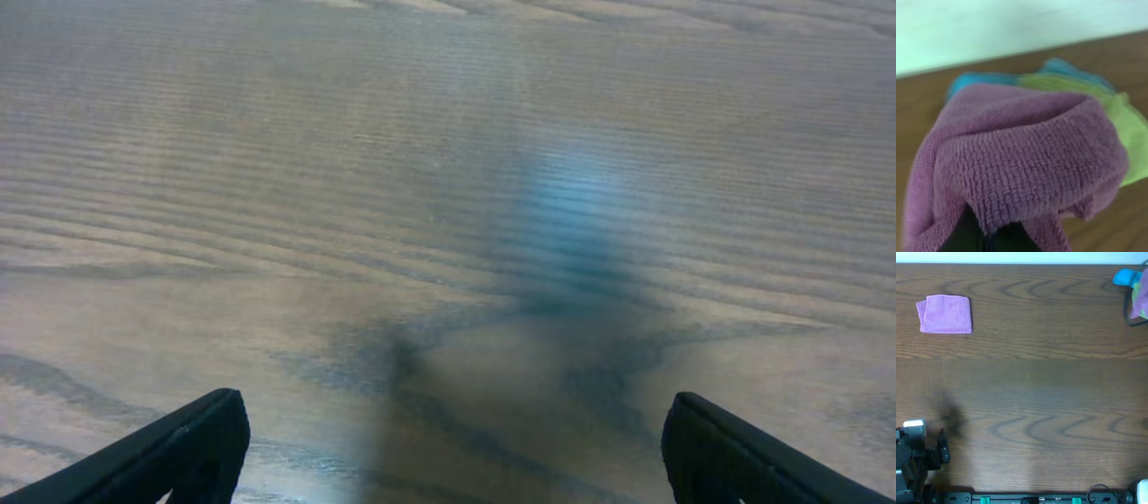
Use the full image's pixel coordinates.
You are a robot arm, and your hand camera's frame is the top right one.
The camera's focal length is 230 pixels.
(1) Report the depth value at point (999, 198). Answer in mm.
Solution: roughly 69 millimeters
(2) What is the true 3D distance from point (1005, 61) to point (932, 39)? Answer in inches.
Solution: roughly 5 inches
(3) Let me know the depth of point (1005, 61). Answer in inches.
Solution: roughly 16 inches
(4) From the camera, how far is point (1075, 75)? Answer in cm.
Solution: roughly 38 centimeters
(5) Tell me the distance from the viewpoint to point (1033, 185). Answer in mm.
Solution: roughly 74 millimeters
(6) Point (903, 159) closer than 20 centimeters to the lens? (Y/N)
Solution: N
